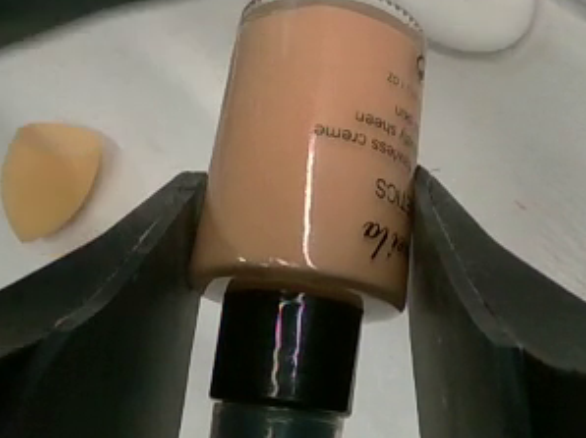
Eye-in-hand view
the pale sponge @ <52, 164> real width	3.9 centimeters
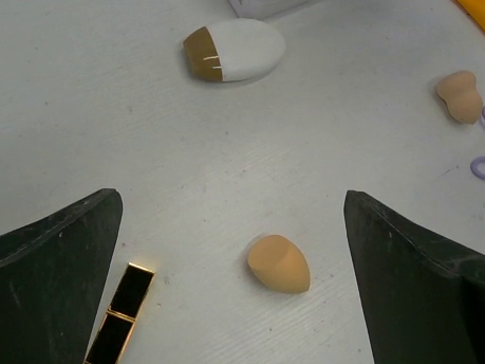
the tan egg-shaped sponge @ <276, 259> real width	3.9 centimeters
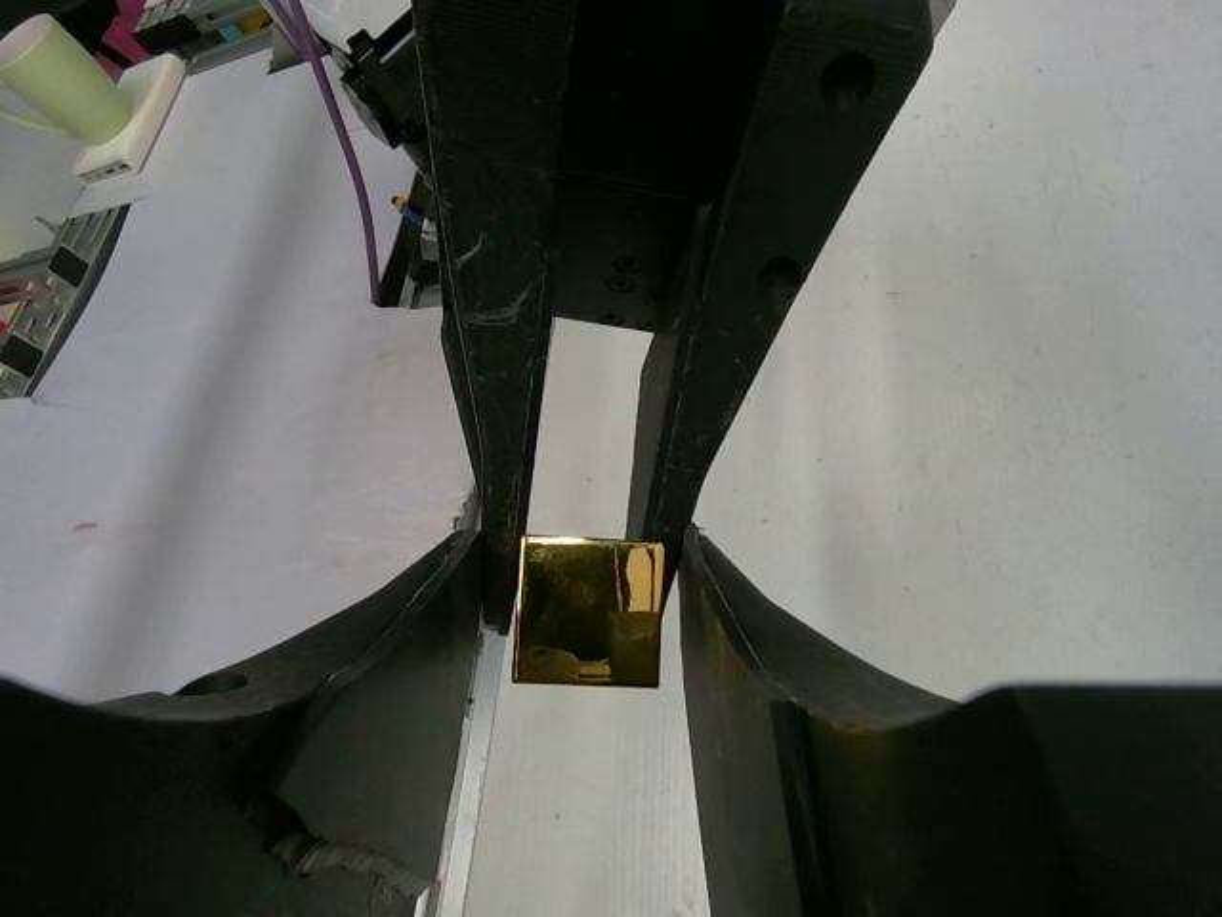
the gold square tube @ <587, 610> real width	2.7 centimeters
